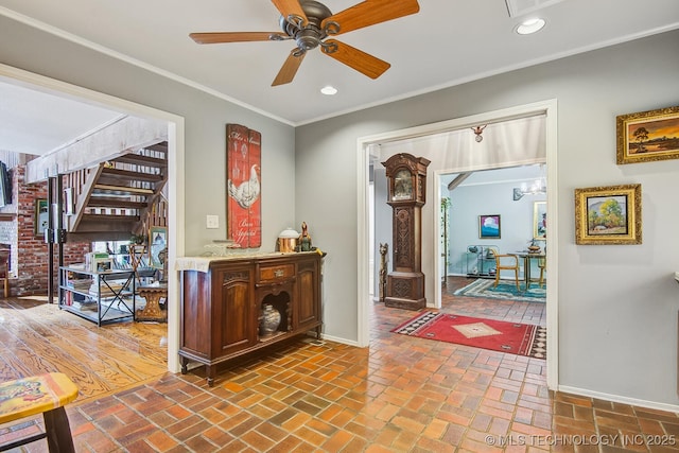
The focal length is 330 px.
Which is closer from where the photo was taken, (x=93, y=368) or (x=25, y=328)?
(x=93, y=368)

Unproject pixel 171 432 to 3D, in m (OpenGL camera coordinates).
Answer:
(-1.04, -1.28, -2.04)

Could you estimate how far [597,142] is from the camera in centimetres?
245

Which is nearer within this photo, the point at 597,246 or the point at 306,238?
the point at 597,246

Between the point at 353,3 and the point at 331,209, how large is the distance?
2.19 meters

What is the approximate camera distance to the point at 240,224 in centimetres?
342

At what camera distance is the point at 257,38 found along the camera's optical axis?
180cm

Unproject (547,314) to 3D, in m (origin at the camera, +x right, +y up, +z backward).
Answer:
(1.68, -0.71, -2.65)

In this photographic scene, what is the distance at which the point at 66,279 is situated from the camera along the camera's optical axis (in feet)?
17.7

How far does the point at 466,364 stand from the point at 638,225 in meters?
1.78

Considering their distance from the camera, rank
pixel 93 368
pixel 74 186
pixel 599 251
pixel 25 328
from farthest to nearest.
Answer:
pixel 74 186 > pixel 25 328 > pixel 93 368 > pixel 599 251

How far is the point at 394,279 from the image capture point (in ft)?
18.0

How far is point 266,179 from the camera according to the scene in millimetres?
3758

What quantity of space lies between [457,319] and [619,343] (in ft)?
7.86

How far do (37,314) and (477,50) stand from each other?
6.68m

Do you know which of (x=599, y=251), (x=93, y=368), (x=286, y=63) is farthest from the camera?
(x=93, y=368)

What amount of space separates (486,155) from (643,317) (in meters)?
3.46

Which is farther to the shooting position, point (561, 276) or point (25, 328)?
point (25, 328)

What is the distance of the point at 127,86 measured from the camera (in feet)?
8.43

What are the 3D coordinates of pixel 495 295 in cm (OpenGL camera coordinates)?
(315, -139, -661)

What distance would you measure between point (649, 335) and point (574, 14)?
7.29ft

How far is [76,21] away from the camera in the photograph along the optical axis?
83.3 inches

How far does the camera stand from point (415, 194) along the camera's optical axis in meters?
5.35
